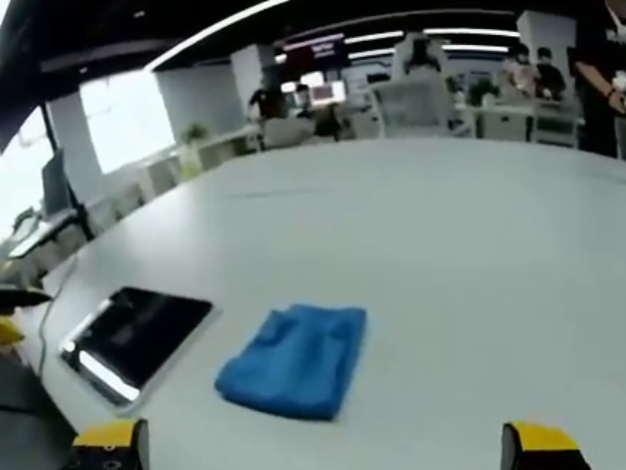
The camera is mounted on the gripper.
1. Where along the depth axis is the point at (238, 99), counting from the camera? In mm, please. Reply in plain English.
In this image, the depth of the point at (238, 99) is roughly 6594 mm.
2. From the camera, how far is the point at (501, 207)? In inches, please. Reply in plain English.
The depth of the point at (501, 207) is 16.8 in.
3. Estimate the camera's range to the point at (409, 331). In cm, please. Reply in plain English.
The estimated depth of the point at (409, 331) from the camera is 24.0 cm.
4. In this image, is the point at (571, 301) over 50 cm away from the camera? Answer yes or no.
No.
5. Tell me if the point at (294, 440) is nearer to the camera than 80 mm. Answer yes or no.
No.
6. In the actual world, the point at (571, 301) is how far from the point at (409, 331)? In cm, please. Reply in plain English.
The direct distance between the point at (571, 301) and the point at (409, 331) works out to 17.7 cm.
